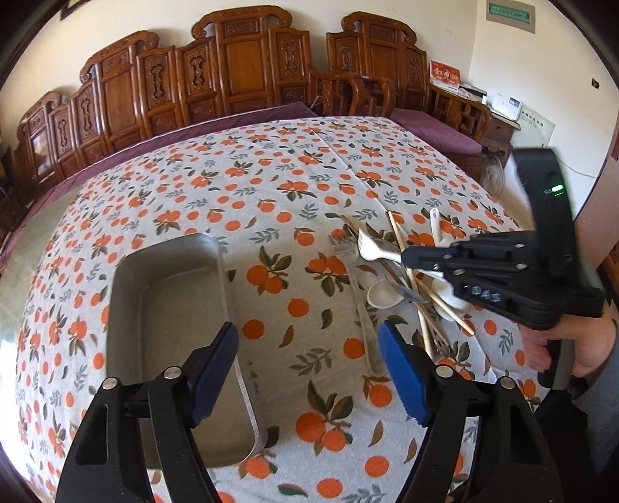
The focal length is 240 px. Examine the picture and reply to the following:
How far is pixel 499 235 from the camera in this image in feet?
0.534

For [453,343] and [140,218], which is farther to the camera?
[140,218]

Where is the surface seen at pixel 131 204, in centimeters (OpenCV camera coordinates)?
(-33.6, -11.0, 34.8)

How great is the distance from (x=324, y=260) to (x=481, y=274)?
0.173 meters

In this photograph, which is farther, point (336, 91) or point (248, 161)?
point (336, 91)

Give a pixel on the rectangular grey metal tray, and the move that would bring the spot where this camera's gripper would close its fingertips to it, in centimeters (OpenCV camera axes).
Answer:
(170, 332), offset (-14.1, 3.6, 7.5)

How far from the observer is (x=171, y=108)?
2.879 ft

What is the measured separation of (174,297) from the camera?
230 millimetres

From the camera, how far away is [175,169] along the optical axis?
420 mm

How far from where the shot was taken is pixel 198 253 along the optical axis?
0.232 metres

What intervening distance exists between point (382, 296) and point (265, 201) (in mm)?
213

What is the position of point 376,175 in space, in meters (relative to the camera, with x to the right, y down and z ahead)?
(0.120, -0.157, 0.395)

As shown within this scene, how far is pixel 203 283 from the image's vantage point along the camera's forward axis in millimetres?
241

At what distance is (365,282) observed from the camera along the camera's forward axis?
25.2cm

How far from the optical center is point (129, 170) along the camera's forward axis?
445 mm

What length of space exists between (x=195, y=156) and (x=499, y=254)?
562 mm

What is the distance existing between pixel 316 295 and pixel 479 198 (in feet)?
1.315

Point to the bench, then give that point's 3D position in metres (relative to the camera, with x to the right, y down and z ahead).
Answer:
(245,67), at (-0.323, -0.991, 0.872)

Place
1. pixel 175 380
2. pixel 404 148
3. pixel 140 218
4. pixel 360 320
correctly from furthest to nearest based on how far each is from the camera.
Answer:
pixel 404 148, pixel 140 218, pixel 360 320, pixel 175 380
